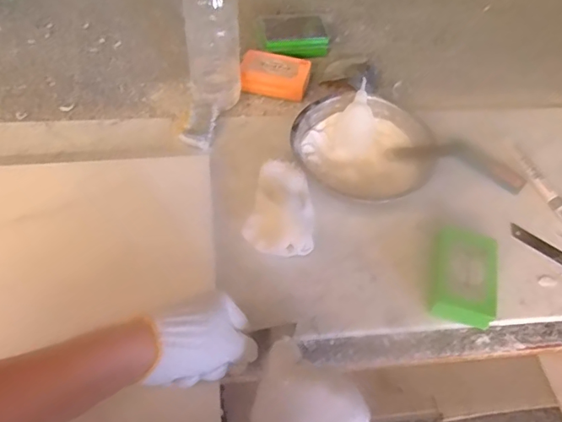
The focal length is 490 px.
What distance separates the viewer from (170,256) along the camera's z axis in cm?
51.7

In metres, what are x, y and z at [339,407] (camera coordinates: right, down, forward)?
(0.045, 0.152, 0.382)

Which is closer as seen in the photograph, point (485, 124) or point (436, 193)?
point (436, 193)

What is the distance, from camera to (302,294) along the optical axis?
0.504 m

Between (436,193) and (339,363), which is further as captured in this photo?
(436,193)

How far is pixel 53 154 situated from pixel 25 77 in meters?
0.161

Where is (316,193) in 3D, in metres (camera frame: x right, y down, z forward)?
(0.040, -0.020, 0.560)

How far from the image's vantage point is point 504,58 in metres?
0.752

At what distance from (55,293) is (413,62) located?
57.7 centimetres

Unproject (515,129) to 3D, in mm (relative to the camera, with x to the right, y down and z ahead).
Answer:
(304, -106, 641)

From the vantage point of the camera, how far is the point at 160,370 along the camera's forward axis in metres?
0.358

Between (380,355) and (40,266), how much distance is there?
35.0cm

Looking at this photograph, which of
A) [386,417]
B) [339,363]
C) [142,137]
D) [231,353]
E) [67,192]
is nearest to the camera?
[231,353]

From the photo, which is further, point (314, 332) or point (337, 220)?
point (337, 220)

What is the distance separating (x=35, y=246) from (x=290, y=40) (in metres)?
0.430

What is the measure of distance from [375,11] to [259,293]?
536mm

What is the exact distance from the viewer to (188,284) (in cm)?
50.7

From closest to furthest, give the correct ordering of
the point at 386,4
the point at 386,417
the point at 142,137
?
the point at 142,137 < the point at 386,4 < the point at 386,417

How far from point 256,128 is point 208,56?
0.106 metres

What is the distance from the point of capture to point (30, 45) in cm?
71.1

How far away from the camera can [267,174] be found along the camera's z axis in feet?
1.817

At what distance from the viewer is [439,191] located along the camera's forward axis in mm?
579

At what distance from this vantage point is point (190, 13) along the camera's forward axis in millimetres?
564
